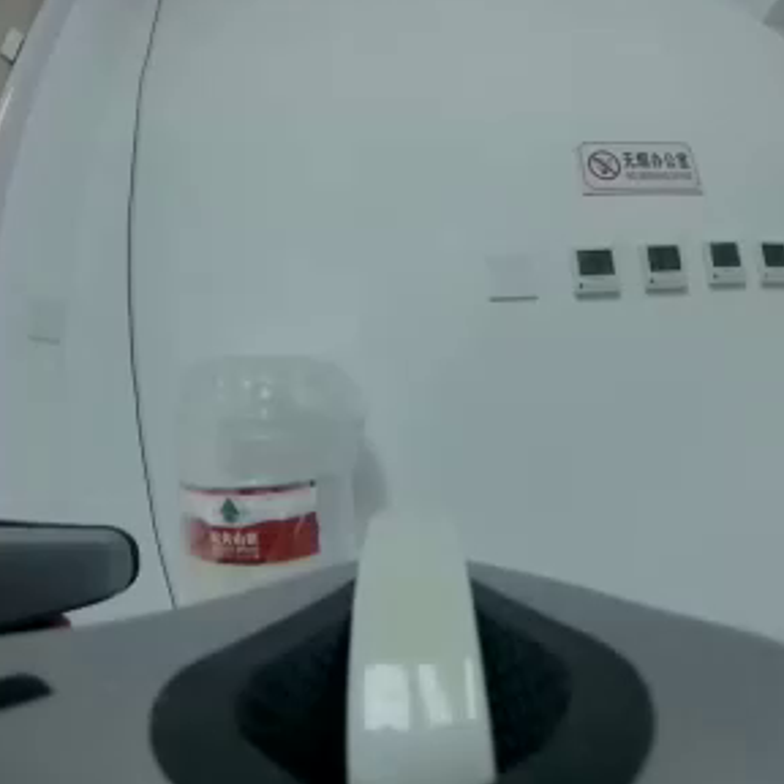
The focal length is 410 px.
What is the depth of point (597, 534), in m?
0.64
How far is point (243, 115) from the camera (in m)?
0.83
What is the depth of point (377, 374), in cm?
72.0
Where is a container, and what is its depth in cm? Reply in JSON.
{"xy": [273, 426], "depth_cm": 48.6}
